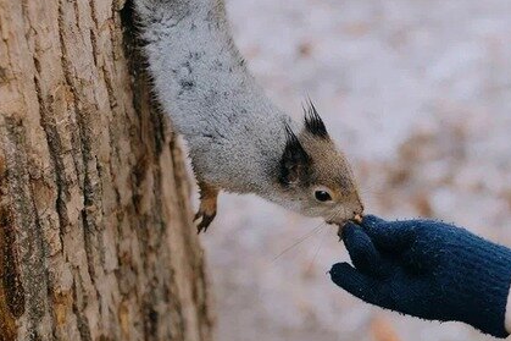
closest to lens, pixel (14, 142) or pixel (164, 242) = pixel (14, 142)
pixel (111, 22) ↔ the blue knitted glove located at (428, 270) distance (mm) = 236
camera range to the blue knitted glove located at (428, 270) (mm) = 732
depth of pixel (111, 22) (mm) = 701
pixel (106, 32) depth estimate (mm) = 697
